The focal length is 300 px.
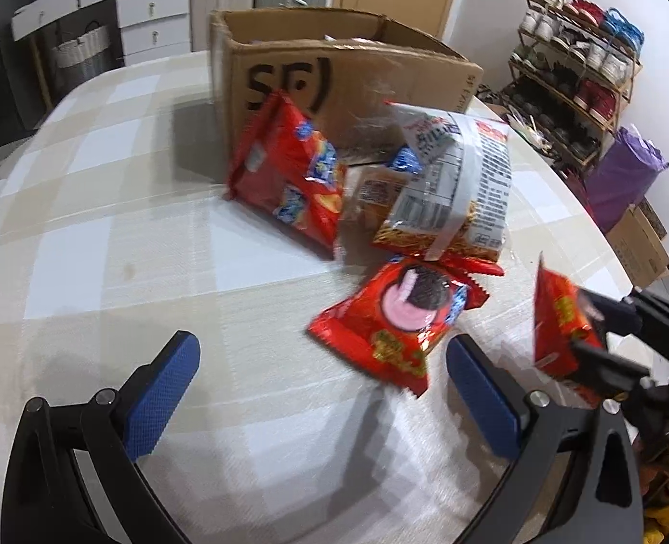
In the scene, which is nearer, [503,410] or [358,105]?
[503,410]

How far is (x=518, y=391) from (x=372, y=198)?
0.124 m

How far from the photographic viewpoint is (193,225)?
0.170 m

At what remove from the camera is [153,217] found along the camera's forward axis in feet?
0.556

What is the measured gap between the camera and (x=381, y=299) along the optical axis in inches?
5.34

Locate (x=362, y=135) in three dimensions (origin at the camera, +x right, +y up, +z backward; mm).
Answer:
(21, 97, -195)

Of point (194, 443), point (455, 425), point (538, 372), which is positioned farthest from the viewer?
point (538, 372)

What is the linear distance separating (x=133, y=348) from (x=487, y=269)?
19.1cm

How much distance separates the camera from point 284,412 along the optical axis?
12.2cm

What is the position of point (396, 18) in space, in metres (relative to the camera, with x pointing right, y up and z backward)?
(0.578, 2.187, -1.835)

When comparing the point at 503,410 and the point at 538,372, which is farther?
the point at 538,372

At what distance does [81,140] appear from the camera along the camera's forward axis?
211mm

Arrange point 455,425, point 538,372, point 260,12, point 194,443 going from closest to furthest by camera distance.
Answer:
point 194,443 < point 455,425 < point 538,372 < point 260,12

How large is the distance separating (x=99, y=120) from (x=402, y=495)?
443mm

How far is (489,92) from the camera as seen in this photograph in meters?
1.613

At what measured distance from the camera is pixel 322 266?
167 millimetres

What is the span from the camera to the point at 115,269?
144 millimetres

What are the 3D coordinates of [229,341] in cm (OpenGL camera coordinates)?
(-5.1, -3.5, -13.6)

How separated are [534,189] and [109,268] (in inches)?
15.18

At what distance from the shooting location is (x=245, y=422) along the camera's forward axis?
0.116 meters

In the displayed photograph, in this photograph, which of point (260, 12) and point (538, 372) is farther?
point (260, 12)

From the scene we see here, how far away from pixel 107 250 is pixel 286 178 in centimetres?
12.8

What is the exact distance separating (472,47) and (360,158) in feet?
9.206
